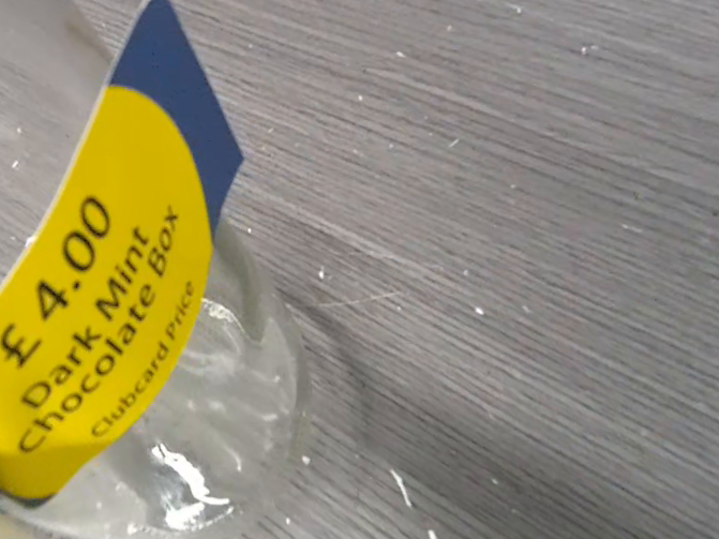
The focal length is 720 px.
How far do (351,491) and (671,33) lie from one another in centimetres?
15.5

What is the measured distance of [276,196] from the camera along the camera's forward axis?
0.230m

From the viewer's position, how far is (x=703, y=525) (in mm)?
190

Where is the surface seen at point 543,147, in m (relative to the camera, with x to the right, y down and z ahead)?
(0.050, -0.033, 0.228)

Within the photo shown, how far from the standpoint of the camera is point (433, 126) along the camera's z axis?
23.4 cm

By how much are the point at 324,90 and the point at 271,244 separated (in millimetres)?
54

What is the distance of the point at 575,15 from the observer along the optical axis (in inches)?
9.58

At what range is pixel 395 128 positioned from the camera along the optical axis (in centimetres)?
23.5

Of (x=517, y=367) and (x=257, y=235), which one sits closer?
(x=517, y=367)

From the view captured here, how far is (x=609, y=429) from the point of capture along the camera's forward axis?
0.199 metres

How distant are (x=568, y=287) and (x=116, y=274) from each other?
0.148 meters

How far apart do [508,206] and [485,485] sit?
74mm

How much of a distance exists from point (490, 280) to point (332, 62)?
0.087m

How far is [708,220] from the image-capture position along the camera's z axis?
0.216 meters

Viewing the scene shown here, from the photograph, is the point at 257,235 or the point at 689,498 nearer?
the point at 689,498

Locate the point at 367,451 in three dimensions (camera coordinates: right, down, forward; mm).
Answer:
(0, 45, 200)

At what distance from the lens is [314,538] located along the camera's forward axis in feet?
0.632

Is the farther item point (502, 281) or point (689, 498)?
point (502, 281)

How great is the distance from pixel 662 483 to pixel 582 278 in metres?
0.050

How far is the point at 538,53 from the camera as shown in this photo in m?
0.240

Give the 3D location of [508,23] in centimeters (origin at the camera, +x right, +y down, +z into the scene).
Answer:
(4.3, -7.3, 24.5)
